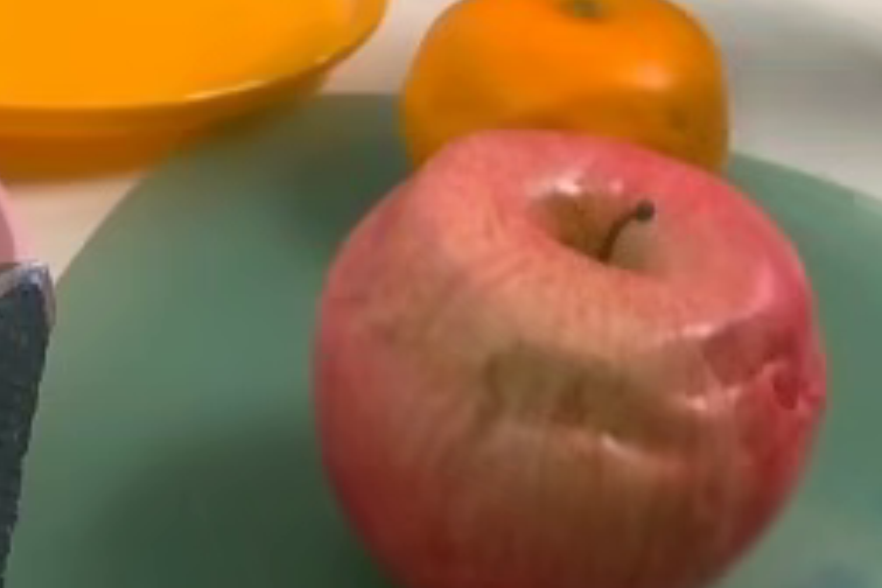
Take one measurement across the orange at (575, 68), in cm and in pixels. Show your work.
Physical span ≈ 7.0 cm
Edge pixels: (411, 67), (723, 70)
Span in the image = √((723 − 411)² + (70 − 67)²) = 312 px
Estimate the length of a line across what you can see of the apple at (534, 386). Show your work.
Physical span ≈ 7.6 cm
Edge pixels: (313, 386), (824, 386)
Span in the image = 824 − 313 = 511 px
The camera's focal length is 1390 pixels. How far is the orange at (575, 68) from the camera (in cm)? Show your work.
Distance = focal length × physical span / span in the image = 1390 × 7.0 / 312 = 31.2 cm
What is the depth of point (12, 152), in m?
0.332
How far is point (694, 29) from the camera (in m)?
0.313
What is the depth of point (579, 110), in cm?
29.2
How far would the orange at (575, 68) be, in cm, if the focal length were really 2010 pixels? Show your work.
Distance = focal length × physical span / span in the image = 2010 × 7.0 / 312 = 45.1 cm
